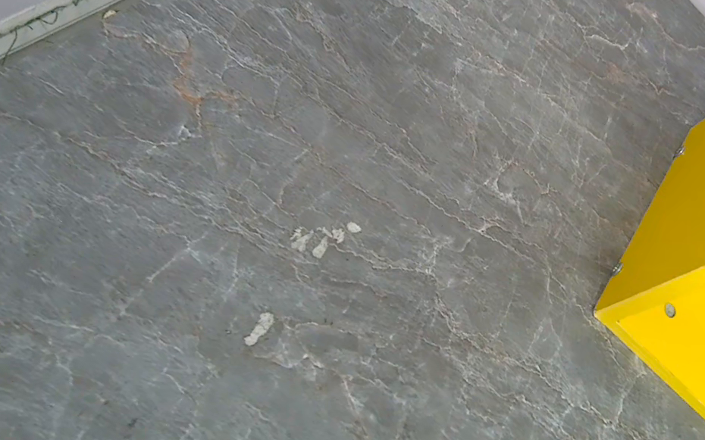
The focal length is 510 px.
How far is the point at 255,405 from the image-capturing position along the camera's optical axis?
266mm

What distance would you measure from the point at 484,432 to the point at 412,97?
0.200m

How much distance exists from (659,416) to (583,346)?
0.068m

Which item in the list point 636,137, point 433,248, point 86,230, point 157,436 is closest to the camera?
point 157,436

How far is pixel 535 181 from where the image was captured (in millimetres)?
335

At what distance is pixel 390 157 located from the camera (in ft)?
1.058

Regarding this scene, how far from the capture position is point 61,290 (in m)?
0.274

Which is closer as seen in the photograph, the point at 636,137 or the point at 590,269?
the point at 590,269

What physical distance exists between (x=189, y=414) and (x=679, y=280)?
0.806ft

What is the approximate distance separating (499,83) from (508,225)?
0.103 meters

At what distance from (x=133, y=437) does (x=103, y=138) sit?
13.5cm

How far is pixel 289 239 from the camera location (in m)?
0.296

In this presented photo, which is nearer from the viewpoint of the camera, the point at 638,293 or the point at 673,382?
the point at 638,293

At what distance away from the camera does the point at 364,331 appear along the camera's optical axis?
0.932ft

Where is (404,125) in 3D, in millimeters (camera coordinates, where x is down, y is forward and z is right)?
(-56, 332, 35)

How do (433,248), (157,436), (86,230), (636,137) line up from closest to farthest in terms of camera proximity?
(157,436) < (86,230) < (433,248) < (636,137)

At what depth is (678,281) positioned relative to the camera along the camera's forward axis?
0.236m

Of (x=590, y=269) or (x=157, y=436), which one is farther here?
(x=590, y=269)

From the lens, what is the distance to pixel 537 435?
0.276 m

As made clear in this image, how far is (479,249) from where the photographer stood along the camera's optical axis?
310 millimetres

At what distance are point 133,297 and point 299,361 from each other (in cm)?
7.9

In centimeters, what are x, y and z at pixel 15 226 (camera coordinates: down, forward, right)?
(0.3, 28.1, -14.1)

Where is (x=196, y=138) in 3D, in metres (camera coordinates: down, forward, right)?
(-0.040, 0.308, -0.076)
